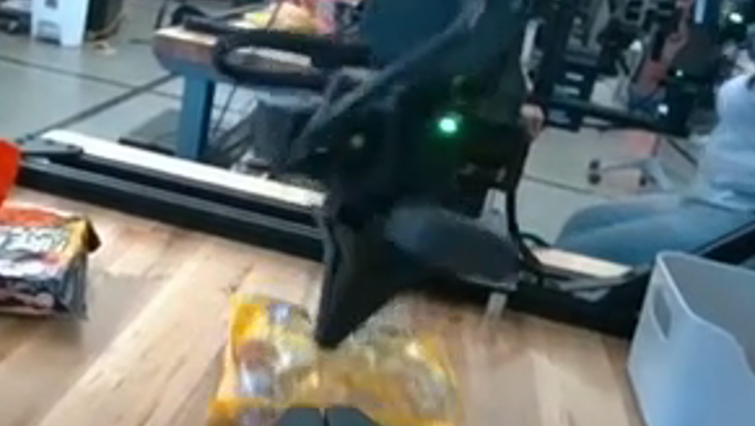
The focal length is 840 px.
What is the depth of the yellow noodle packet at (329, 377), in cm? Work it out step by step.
Physical span ≈ 13.2 cm
Opposite edges: (225, 357), (459, 404)
Span in the image = √((459 − 225)² + (404 − 357)²) = 239 px
Distance from the camera = focal length × physical span / span in the image = 840 × 13.2 / 239 = 46.4 cm
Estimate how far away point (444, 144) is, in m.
0.417
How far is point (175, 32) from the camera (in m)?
1.724
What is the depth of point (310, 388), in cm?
44.9
